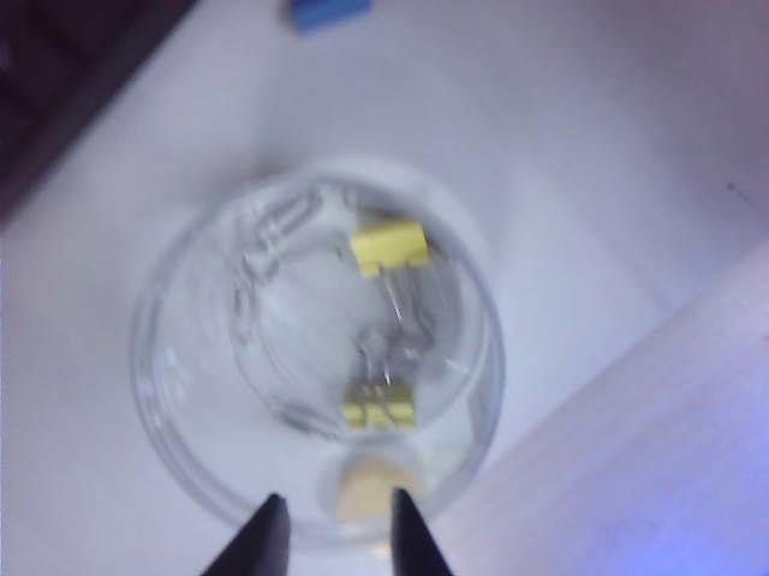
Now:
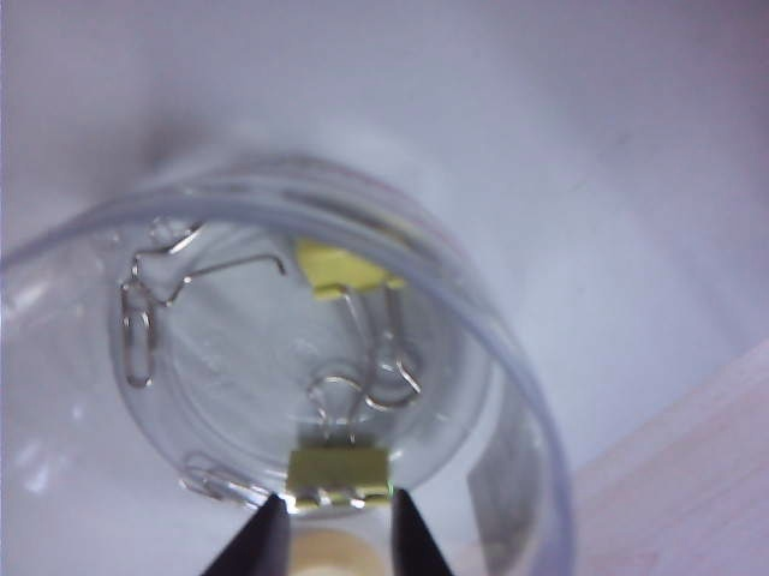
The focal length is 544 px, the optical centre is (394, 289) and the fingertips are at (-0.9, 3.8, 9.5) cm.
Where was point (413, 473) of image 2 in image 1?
[431, 406]
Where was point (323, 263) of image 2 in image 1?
[368, 248]
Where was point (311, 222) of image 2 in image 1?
[361, 221]
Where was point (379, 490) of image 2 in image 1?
[406, 412]
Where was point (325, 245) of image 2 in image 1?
[369, 236]
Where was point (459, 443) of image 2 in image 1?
[463, 384]
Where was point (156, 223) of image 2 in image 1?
[260, 225]
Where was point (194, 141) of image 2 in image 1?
[287, 171]
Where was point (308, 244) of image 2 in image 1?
[358, 236]
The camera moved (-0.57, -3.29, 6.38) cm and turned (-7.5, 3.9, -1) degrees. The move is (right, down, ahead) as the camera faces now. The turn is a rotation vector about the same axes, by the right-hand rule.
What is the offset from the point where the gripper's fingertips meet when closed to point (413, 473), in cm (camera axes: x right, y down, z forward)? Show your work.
In image 1: (431, 406)
Lens distortion: small
With the camera's turn undone = (431, 406) rotated by (7.5, -3.9, 1) degrees = (392, 333)
Parallax in y = 333 − 473 = -140 px
Pixels from centre = 333 − 289 = 44 px
Depth = (focal length × move down − pixels from centre × move ahead) ÷ parallax = (544 × (-3.29) − 44 × 6.38) ÷ (-140) = (-1789.76 − 280.72) ÷ (-140) = -2070.48 ÷ (-140) = 14.8 cm
Right of the camera = (x − centre x) × depth ÷ focal length = (413 − 394) × 14.8 ÷ 544 = 0.5 cm
Down from the camera = (y − centre y) × depth ÷ focal length = (473 − 289) × 14.8 ÷ 544 = 5.0 cm
From the fingertips = (right, down, depth) − fingertips = (0.5, 5.0, 14.8) − (-0.9, 3.8, 9.5) = (1.4, 1.2, 5.3) cm
Would closing now pinch that exact spot? no
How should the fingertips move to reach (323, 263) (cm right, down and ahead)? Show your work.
In image 1: (368, 248)
Lens distortion: small
With the camera's turn undone = (368, 248) rotated by (7.5, -3.9, 1) degrees = (331, 174)
Parallax in y = 174 − 263 = -89 px
Pixels from centre = 174 − 289 = -115 px
Depth = (focal length × move down − pixels from centre × move ahead) ÷ parallax = (544 × (-3.29) − (-115) × 6.38) ÷ (-89) = (-1789.76 − (-733.7)) ÷ (-89) = -1056.06 ÷ (-89) = 11.9 cm
Right of the camera = (x − centre x) × depth ÷ focal length = (323 − 394) × 11.9 ÷ 544 = -1.6 cm
Down from the camera = (y − centre y) × depth ÷ focal length = (263 − 289) × 11.9 ÷ 544 = -0.6 cm
From the fingertips = (right, down, depth) − fingertips = (-1.6, -0.6, 11.9) − (-0.9, 3.8, 9.5) = (-0.7, -4.4, 2.4) cm
Would closing now pinch that exact spot? no
